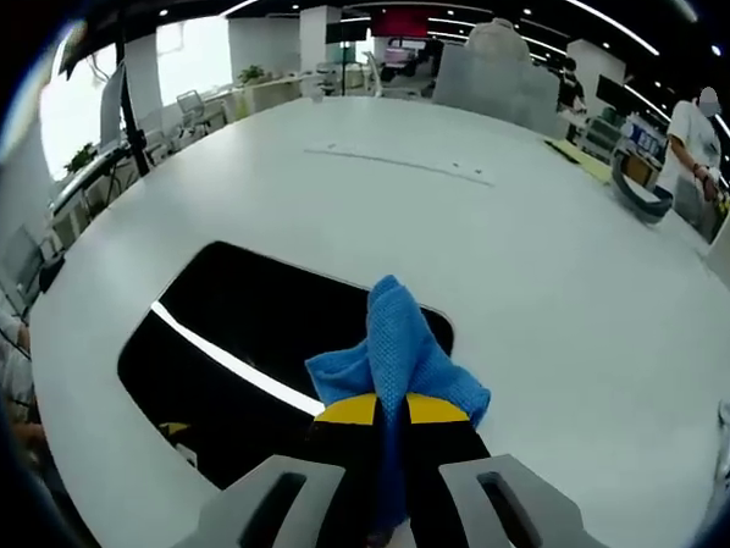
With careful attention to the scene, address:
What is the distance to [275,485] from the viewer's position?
4.6 cm

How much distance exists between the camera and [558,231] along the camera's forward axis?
23.9 cm

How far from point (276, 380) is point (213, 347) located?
0.054 metres

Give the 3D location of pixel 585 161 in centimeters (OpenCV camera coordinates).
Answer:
(62.9, -33.6, 48.5)

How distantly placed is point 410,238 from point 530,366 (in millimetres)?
143

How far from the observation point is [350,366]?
0.124m

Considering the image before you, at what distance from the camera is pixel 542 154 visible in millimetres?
452

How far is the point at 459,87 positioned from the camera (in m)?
0.706

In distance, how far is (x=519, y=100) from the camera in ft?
2.129

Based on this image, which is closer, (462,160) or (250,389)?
(250,389)

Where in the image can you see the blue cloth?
(401, 354)

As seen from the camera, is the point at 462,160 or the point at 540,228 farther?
the point at 462,160

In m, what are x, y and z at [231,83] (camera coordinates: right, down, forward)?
(-2.581, -3.602, 3.374)

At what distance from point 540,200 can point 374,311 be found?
30.7cm

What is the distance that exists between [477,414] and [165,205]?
1.465 feet

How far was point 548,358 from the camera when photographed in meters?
0.139

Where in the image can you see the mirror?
[253,335]

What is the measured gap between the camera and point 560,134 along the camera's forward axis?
1.688 meters

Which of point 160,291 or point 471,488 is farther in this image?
point 160,291
